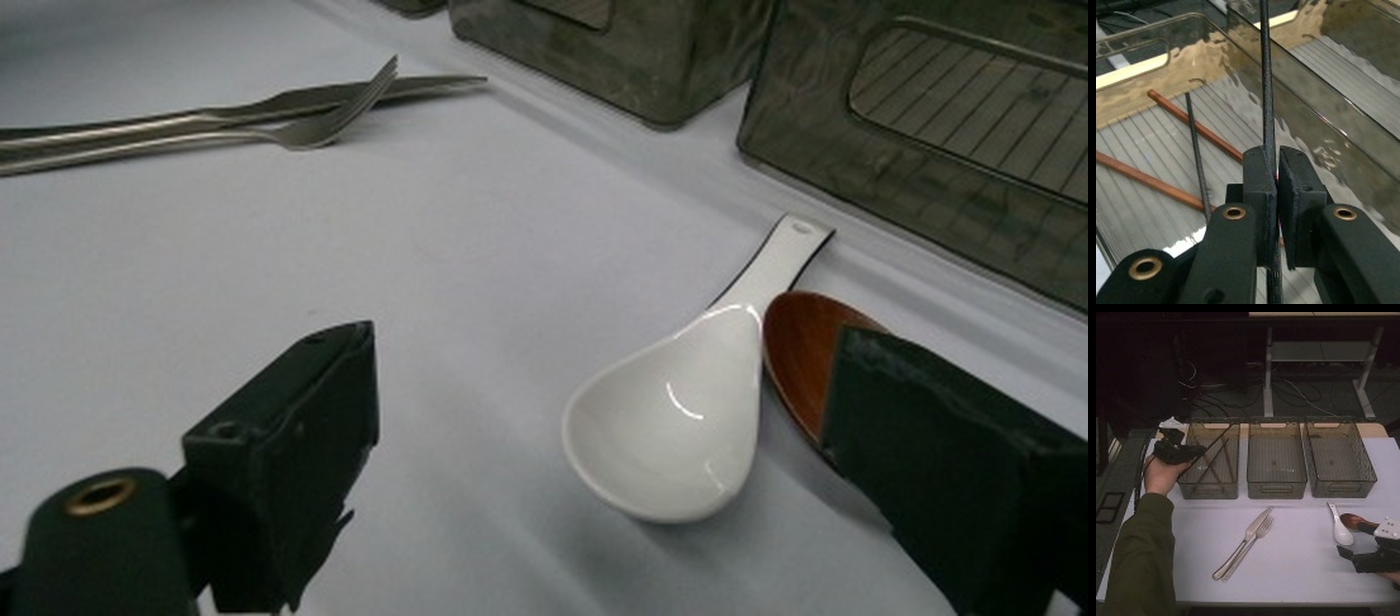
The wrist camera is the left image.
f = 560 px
the glossy white spoon located at x=680, y=416 / the brown wooden spoon located at x=803, y=353 distance - 37 mm
the spot at x=857, y=466 depth - 84 mm
lens-to-glossy white spoon located at x=680, y=416 distance - 139 mm
distance from the spot at x=103, y=129 to the spot at x=717, y=258 - 261 mm
